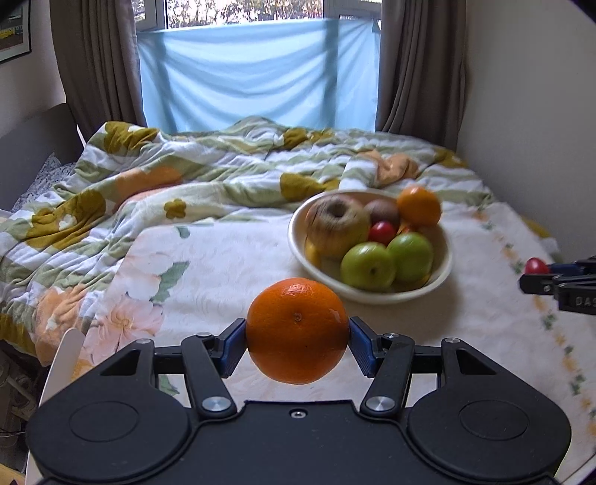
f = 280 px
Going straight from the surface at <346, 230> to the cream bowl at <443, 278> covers 11.3 cm.
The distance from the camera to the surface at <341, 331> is 12.6 cm.
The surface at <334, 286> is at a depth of 25.2 cm.
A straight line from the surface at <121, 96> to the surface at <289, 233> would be 138.4 cm long.
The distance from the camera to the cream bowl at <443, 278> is 25.6 cm.
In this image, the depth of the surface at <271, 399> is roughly 20.7 cm.
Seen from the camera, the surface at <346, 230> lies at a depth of 27.6 cm.
